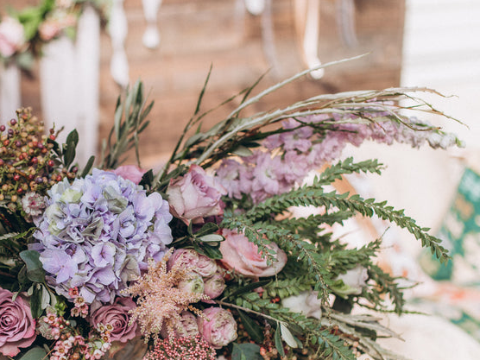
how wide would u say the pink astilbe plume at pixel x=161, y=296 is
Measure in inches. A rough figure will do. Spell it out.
three inches

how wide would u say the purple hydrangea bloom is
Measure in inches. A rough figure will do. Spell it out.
six inches

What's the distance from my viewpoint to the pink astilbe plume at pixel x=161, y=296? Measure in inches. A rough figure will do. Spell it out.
forty-two inches

